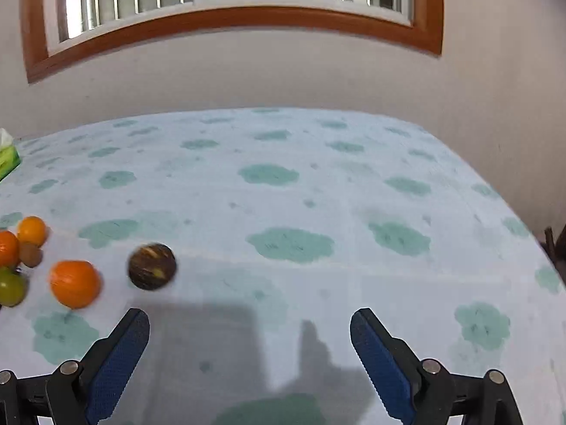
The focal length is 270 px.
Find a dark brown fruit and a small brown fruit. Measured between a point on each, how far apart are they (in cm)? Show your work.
Dark brown fruit: pixel (151, 264), depth ≈ 17.9 cm
Small brown fruit: pixel (31, 254), depth ≈ 19.5 cm
Gap in the image plane ≈ 14.4 cm
Depth gap = 19.5 - 17.9 = 1.6 cm
Total distance = √(gap in the image plane² + depth gap²) = √(14.4² + 1.6²) = 14.5 cm
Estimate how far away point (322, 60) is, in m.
0.619
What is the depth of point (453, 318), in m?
0.153
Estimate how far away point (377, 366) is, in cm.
7.9
